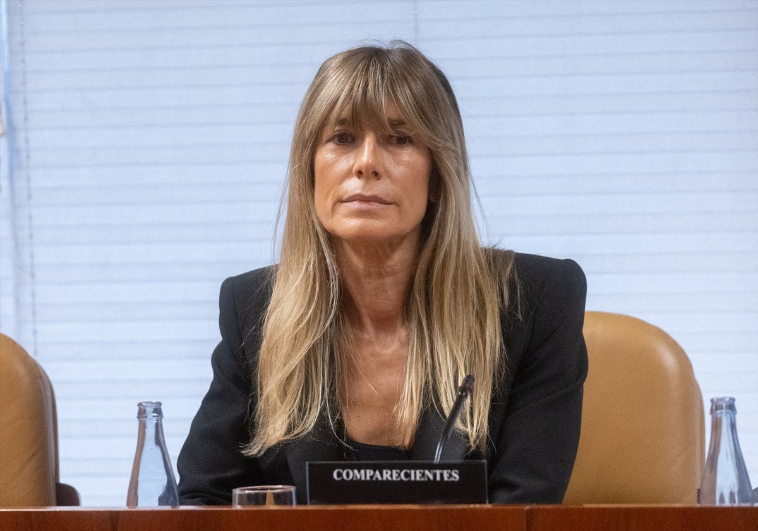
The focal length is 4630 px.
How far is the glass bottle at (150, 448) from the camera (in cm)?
473.5
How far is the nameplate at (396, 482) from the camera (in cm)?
444.5
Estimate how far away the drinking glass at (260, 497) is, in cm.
445.1
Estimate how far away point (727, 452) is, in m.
4.716
